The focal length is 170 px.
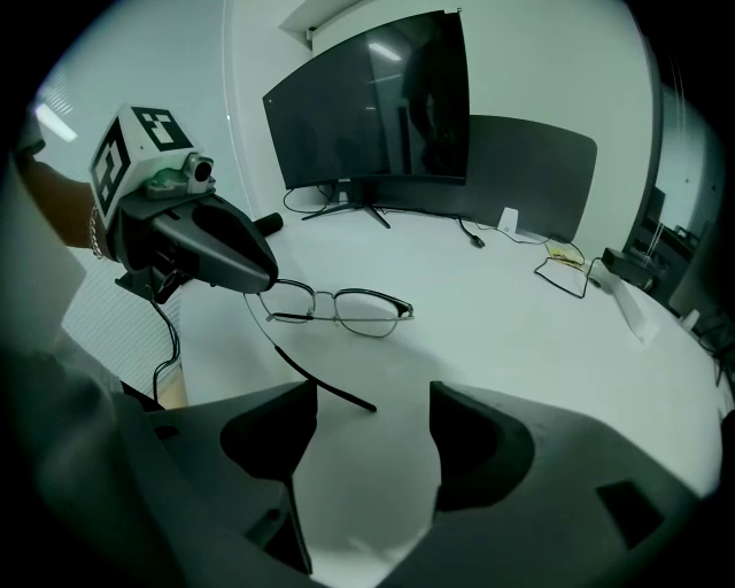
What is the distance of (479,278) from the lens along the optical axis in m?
0.219

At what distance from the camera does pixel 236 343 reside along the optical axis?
0.576ft

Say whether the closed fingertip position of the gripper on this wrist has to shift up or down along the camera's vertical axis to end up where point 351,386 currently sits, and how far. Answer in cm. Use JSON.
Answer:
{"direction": "down", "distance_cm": 1.9}

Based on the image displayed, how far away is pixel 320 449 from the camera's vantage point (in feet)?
0.309

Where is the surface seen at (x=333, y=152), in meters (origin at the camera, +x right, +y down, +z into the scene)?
(-0.099, -0.394, 0.390)

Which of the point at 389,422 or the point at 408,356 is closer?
the point at 389,422

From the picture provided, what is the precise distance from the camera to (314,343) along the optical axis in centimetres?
16.7

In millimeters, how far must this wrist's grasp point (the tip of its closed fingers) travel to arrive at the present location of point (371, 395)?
30

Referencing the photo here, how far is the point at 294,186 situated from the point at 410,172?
1.496ft

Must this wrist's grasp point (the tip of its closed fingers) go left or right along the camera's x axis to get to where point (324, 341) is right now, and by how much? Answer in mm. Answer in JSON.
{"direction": "left", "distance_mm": 39}

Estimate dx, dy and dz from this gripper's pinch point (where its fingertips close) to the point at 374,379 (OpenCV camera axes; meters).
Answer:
(0.011, 0.014, 0.027)

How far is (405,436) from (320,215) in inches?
24.64

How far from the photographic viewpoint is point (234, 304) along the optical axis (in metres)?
0.234

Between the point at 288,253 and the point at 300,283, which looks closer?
the point at 300,283

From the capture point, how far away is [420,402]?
0.375 ft

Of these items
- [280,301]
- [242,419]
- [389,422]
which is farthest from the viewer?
[280,301]

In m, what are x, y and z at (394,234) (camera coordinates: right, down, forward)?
(0.053, -0.132, 0.358)

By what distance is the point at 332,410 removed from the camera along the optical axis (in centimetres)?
11.6

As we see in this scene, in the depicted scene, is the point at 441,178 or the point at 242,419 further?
the point at 441,178

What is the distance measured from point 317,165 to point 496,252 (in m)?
0.533

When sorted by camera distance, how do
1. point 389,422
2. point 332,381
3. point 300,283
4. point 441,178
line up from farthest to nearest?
point 441,178, point 300,283, point 332,381, point 389,422

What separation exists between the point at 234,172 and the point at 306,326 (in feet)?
2.880

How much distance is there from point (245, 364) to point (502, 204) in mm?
548

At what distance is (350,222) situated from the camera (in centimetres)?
45.6

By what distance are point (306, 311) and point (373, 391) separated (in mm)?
125

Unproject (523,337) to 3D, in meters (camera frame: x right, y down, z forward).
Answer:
(0.154, 0.041, 0.140)

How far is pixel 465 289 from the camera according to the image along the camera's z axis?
204 mm
